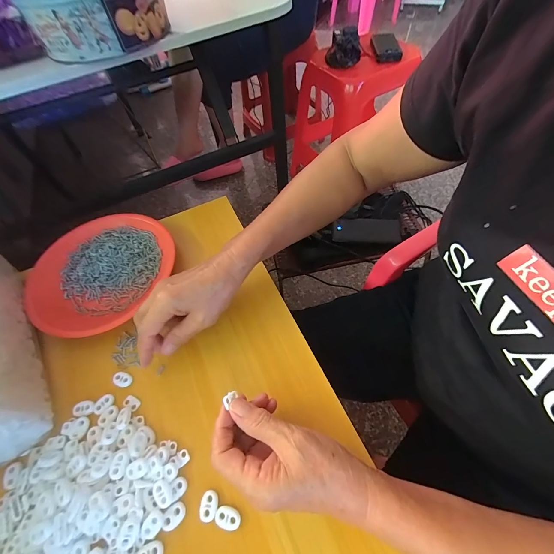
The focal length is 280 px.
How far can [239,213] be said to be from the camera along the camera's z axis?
1.177m

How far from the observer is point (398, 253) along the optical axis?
450mm

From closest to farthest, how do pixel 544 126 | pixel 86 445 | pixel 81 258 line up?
pixel 544 126 → pixel 86 445 → pixel 81 258

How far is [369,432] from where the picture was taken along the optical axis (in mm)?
744

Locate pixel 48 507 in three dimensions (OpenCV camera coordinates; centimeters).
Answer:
(-20.3, 20.5, 25.0)

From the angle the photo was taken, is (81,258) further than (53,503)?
Yes

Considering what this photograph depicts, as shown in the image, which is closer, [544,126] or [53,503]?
[544,126]

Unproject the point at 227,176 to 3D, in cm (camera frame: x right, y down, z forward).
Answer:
(-22.8, -46.4, 130.0)

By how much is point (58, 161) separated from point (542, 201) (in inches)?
72.82

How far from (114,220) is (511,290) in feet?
1.601

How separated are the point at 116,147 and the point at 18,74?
129.8 centimetres

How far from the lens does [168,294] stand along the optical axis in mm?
291

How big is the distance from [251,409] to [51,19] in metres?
0.525

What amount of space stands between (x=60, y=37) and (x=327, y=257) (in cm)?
54.2

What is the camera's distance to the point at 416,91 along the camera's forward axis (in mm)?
249

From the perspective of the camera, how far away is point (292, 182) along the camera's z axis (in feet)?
1.177

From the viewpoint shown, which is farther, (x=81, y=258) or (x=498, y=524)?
(x=81, y=258)

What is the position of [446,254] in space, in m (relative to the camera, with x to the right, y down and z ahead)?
(0.139, -0.019, 0.231)

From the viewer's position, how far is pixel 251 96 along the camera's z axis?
52.70 inches

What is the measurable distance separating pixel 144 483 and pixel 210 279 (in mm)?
199

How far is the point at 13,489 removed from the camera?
0.273 meters

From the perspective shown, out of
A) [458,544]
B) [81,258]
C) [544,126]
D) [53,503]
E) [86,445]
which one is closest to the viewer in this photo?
[544,126]

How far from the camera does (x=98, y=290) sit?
388mm
